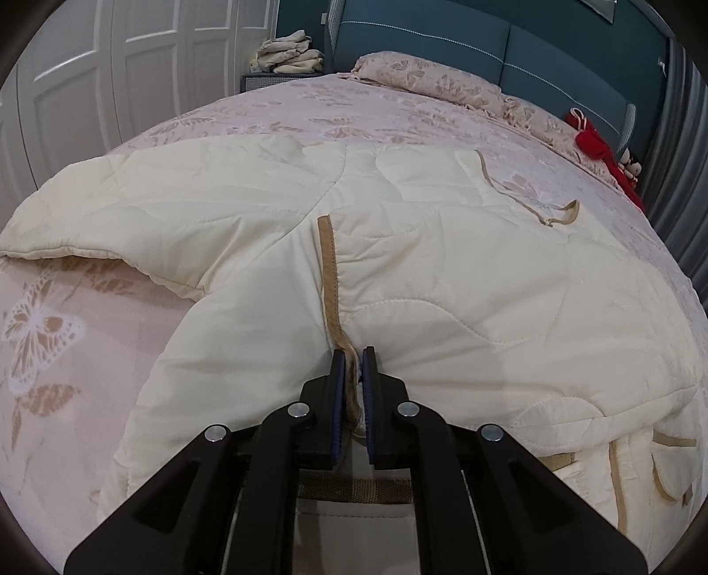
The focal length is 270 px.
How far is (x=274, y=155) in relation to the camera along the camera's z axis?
0.193 meters

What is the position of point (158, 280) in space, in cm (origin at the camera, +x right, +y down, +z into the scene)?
(-10.4, -0.4, 11.9)

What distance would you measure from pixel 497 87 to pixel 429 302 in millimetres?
1480

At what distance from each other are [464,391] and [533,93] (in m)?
1.613

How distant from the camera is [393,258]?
0.137 m

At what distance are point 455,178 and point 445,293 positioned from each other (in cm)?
15.1

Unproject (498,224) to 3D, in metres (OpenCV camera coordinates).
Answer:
(0.094, -0.041, 0.156)

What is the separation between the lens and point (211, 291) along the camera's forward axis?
12.2 centimetres

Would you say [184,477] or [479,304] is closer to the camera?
[184,477]

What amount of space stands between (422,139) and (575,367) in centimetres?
38.0

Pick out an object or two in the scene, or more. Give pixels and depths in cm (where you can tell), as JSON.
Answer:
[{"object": "teal padded headboard", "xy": [442, 40]}, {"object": "bed", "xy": [66, 332]}, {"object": "tan tie", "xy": [575, 211]}, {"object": "robe", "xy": [442, 274], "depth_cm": 13.6}, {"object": "matching pillow", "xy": [434, 84], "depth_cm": 82.9}, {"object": "tan binding", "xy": [328, 274], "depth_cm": 12.8}]

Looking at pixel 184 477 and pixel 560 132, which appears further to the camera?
pixel 560 132

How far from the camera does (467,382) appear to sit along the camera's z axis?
0.396 feet

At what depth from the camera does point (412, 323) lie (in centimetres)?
12.6

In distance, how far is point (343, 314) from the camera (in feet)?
0.410

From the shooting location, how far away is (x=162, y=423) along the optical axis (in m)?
0.080

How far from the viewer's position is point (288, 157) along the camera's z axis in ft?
0.649
